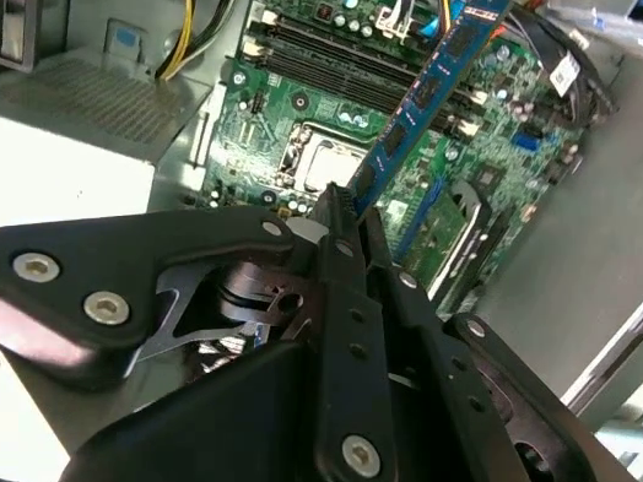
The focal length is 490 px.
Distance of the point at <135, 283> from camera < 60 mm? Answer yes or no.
no
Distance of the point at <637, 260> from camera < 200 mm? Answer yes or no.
no
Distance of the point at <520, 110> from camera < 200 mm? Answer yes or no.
no
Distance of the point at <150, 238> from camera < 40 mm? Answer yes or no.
no
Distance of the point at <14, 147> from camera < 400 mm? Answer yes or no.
yes
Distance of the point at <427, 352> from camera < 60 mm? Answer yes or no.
no
